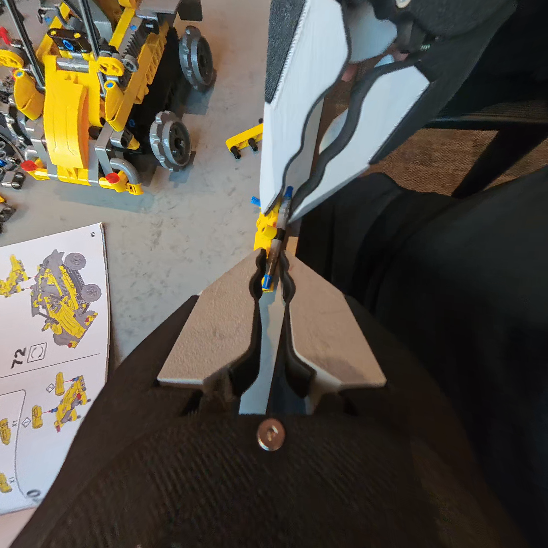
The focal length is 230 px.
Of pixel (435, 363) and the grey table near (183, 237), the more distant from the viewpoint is the grey table near (183, 237).
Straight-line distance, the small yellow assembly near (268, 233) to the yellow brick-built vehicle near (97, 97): 14.6 cm.
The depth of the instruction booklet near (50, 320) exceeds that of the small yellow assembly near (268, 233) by 2.3 cm.
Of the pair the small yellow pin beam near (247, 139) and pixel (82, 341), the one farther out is the small yellow pin beam near (247, 139).
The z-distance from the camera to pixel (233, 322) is 8.3 cm.
